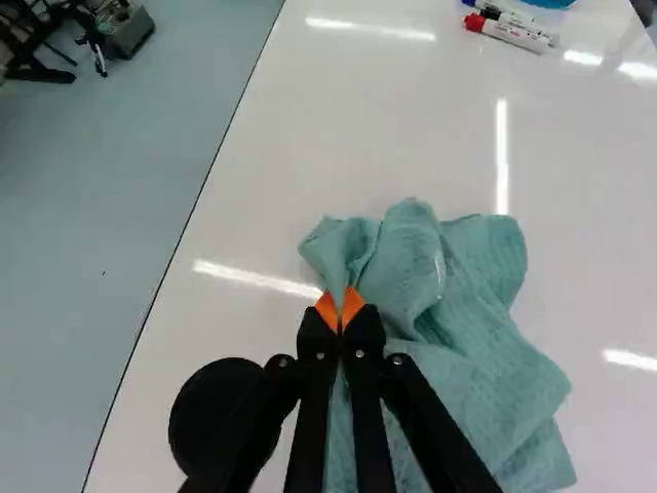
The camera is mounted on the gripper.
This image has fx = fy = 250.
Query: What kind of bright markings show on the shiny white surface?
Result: streaks of reflected light
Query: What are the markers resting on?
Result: the white glossy tabletop
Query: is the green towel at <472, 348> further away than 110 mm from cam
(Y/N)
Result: Y
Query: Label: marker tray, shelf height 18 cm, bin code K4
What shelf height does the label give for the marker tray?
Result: 18 cm
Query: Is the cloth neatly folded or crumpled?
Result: The cloth is crumpled.
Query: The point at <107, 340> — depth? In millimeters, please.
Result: About 932 mm from the camera.
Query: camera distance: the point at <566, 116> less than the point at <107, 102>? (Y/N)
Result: Y
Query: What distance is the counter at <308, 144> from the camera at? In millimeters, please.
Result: Maybe 286 mm.
